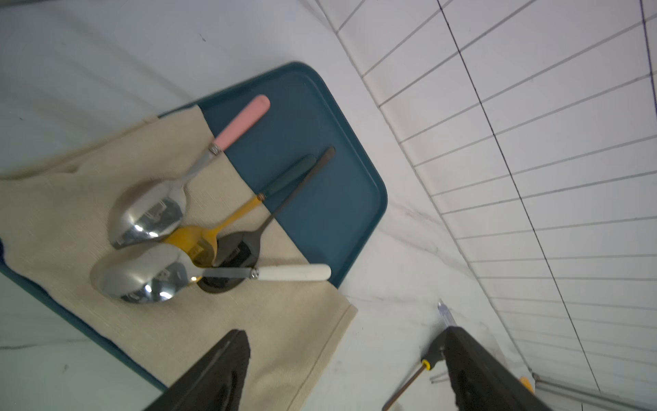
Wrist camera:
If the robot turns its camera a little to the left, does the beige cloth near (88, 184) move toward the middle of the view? yes
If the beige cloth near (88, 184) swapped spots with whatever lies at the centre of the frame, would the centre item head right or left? left
